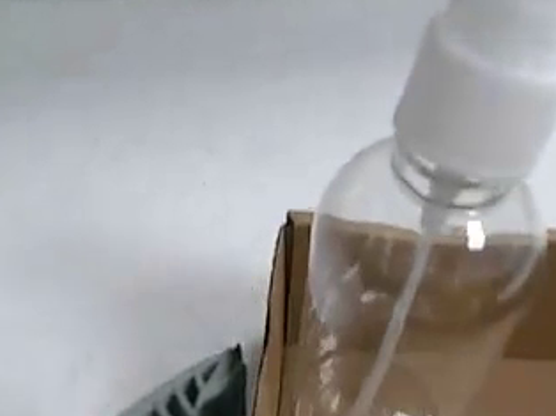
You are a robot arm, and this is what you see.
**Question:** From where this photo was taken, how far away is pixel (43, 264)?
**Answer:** Roughly 0.251 m.

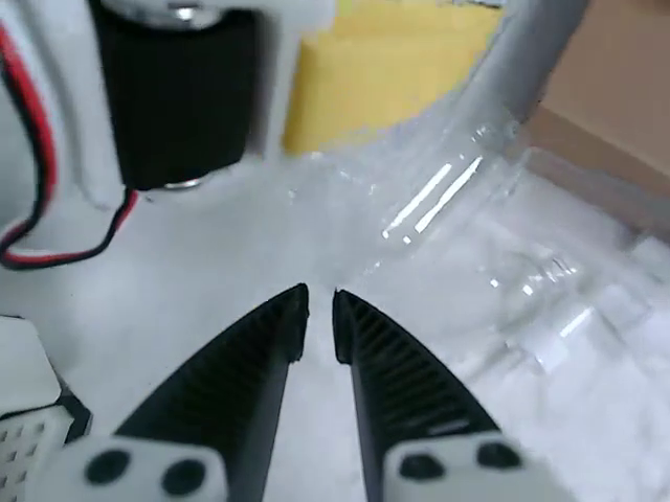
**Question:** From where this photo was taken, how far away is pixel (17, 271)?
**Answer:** Roughly 0.261 m.

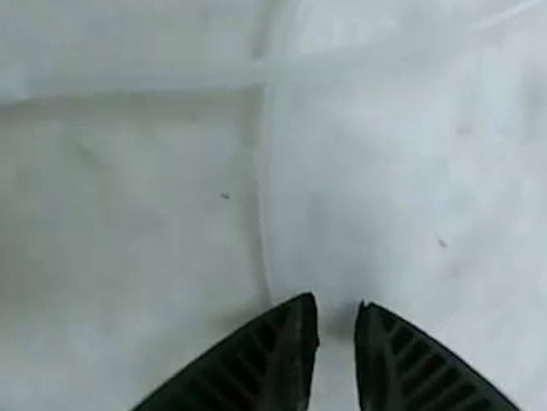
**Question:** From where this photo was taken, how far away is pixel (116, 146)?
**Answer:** Roughly 0.126 m.

